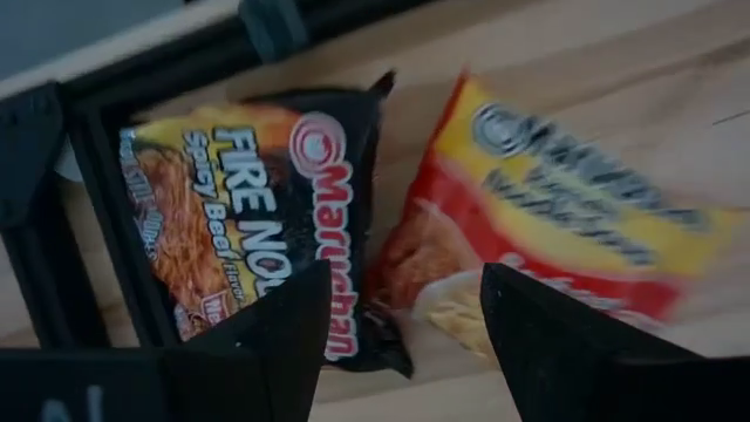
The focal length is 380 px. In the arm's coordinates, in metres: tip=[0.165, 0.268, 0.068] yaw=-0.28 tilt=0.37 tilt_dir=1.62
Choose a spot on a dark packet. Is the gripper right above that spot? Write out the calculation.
Dark packet: pixel (253, 223)
Going straight down, the gripper lands at: (416, 263)
Offset right in the picture ≈ -0.062 m
Offset up in the picture ≈ 0.017 m
Picture right, in the arm's axes = (cos(yaw), sin(yaw)) = (cos(-0.28), sin(-0.28)) = (0.961, -0.276)
Picture up, in the arm's axes = (-sin(yaw), cos(yaw)) = (0.276, 0.961)
Move = offset right × picture right + offset up × picture up = -0.062 × (0.961, -0.276) + 0.017 × (0.276, 0.961) = (-0.055, 0.033) m
Target = tip + move = (0.165, 0.268) + (-0.055, 0.033) = (0.110, 0.301) m
Distance to move = √((-0.055)² + 0.033²) = 0.064 m
Lined up (within 0.02 m)? 0.064 ≥ 0.02, so no
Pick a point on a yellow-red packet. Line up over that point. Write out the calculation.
Yellow-red packet: pixel (551, 235)
Going straight down, the gripper lands at: (416, 263)
Offset right in the picture ≈ 0.051 m
Offset up in the picture ≈ 0.011 m
Picture right, in the arm's axes = (cos(yaw), sin(yaw)) = (cos(-0.28), sin(-0.28)) = (0.961, -0.276)
Picture up, in the arm's axes = (-sin(yaw), cos(yaw)) = (0.276, 0.961)
Move = offset right × picture right + offset up × picture up = 0.051 × (0.961, -0.276) + 0.011 × (0.276, 0.961) = (0.052, -0.004) m
Target = tip + move = (0.165, 0.268) + (0.052, -0.004) = (0.217, 0.264) m
Distance to move = √(0.052² + (-0.004)²) = 0.052 m
Lined up already (within 0.02 m)? 0.052 ≥ 0.02, so no
